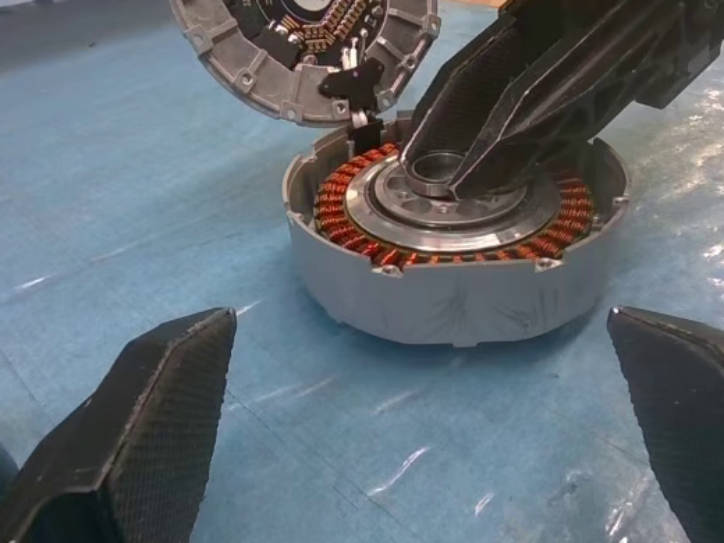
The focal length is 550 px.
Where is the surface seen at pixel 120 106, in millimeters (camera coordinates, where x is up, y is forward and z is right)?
(92, 304, -134)

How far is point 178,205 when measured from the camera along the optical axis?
0.216m

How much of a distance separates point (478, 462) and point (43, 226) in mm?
186

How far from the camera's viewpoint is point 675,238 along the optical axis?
176mm

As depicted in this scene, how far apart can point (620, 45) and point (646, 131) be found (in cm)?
11.9

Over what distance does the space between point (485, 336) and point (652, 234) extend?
8.4 cm

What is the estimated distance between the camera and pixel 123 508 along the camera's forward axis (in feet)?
0.200

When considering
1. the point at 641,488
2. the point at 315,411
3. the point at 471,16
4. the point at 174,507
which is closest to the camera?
the point at 174,507

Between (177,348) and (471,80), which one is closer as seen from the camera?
(177,348)

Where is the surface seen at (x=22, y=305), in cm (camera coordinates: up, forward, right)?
(-1.1, 17.5, -11.0)

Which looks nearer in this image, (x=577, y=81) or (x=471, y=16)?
(x=577, y=81)

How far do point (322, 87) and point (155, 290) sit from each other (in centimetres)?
8.5

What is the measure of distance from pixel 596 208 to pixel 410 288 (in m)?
0.071

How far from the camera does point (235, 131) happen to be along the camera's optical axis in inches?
10.48

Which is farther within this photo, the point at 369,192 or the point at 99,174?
the point at 99,174

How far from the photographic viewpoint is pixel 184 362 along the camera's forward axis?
0.264 ft

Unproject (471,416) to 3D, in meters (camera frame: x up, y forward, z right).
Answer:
(-0.034, 0.128, 0.026)

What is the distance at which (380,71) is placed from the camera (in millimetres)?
186

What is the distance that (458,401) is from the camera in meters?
0.132

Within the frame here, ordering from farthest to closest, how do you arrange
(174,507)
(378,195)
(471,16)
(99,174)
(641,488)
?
(471,16)
(99,174)
(378,195)
(641,488)
(174,507)

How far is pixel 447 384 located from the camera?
136 millimetres

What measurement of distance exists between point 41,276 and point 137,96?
0.539 ft

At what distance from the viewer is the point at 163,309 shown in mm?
168
